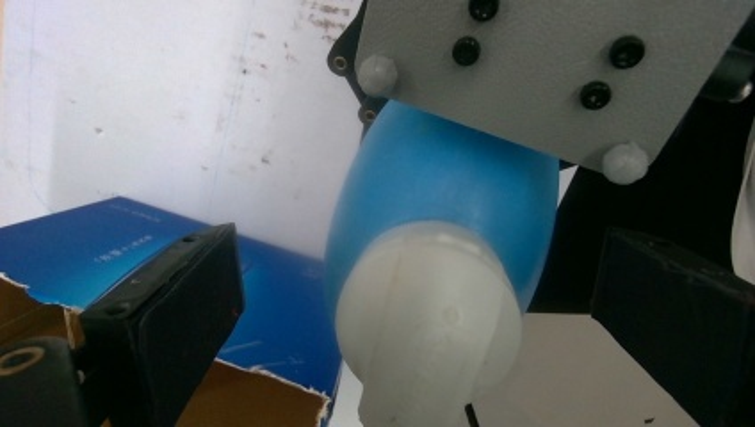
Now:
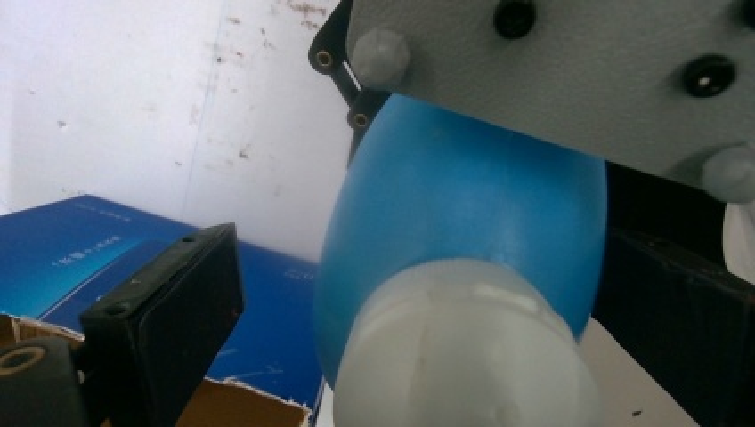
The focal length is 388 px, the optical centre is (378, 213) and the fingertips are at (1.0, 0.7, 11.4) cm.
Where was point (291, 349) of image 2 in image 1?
[310, 342]
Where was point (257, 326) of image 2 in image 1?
[279, 321]
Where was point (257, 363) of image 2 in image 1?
[280, 354]
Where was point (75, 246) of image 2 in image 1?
[113, 244]
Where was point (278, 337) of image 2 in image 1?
[299, 331]
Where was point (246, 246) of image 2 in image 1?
[267, 247]
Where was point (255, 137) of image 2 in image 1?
[276, 144]
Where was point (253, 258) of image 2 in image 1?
[274, 259]
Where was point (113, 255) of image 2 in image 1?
[146, 253]
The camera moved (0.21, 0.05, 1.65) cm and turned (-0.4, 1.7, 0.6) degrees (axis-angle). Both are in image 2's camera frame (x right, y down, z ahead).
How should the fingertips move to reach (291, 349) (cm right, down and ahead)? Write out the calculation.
Match in image 1: (310, 342)
Lens distortion: small
Corrected for the turn = (310, 342) rotated by (0.4, -1.7, -0.6) degrees = (300, 340)
Parallax in x = 300 − 291 = 9 px, too small to triangulate
Estimated depth ≈ 23.1 cm
Right of the camera = (x − centre x) × depth ÷ focal length = (291 − 378) × 23.1 ÷ 388 = -5.2 cm
Down from the camera = (y − centre y) × depth ÷ focal length = (349 − 213) × 23.1 ÷ 388 = 8.1 cm
Offset = (right, down, depth) − fingertips = (-5.2, 8.1, 23.1) − (1.0, 0.7, 11.4) = (-6.2, 7.4, 11.7) cm
Between the fingers? no
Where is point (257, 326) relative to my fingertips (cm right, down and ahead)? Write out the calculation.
Match in image 1: (279, 321)
Lens distortion: small
Corrected for the turn = (279, 321) rotated by (0.4, -1.7, -0.6) degrees = (268, 320)
Parallax in x = 268 − 257 = 11 px
Pixels from centre = 268 − 378 = -110 px
Depth = (focal length × move right − pixels from centre × move ahead) ÷ parallax = (388 × 0.21 − (-110) × 1.65) ÷ 11 = (81.48 − (-181.5)) ÷ 11 = 262.98 ÷ 11 = 23.9 cm
Right of the camera = (x − centre x) × depth ÷ focal length = (257 − 378) × 23.9 ÷ 388 = -7.5 cm
Down from the camera = (y − centre y) × depth ÷ focal length = (326 − 213) × 23.9 ÷ 388 = 7.0 cm
Offset = (right, down, depth) − fingertips = (-7.5, 7.0, 23.9) − (1.0, 0.7, 11.4) = (-8.5, 6.3, 12.5) cm
Between the fingers? no
